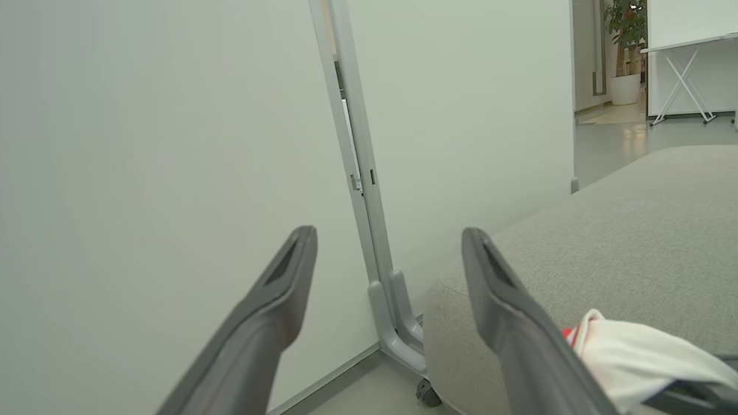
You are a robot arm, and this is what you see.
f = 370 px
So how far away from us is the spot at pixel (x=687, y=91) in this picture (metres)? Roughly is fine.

About 2.92m.

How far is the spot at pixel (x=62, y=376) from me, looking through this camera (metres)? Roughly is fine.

About 0.53m.

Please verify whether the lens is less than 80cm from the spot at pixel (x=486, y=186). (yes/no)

No.

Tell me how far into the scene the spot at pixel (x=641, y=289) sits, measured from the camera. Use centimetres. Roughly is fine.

About 44cm.

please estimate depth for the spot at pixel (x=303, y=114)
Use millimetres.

About 722mm.

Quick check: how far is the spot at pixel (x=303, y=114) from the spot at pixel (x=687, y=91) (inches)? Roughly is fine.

About 143in.

